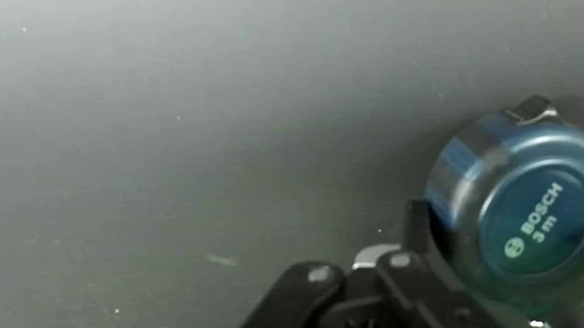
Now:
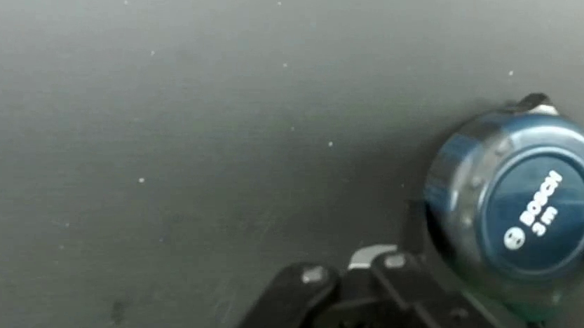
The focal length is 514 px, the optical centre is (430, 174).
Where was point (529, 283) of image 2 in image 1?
moved
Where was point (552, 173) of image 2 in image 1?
moved
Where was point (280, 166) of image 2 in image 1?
out of view
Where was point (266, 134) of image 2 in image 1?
out of view
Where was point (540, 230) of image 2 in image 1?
moved
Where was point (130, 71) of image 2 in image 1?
[525, 37]
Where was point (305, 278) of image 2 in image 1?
on the gripper
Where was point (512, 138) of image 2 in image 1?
moved
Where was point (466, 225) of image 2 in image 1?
moved
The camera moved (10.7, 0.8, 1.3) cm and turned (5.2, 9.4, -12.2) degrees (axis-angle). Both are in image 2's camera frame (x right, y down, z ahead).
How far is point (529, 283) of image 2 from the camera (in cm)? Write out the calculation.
Same point in image 1: it moved, so can't triangulate
Depth by eye: about 15.8 cm
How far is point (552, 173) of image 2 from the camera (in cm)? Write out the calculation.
Same point in image 1: it moved, so can't triangulate
Depth by eye: about 15.5 cm
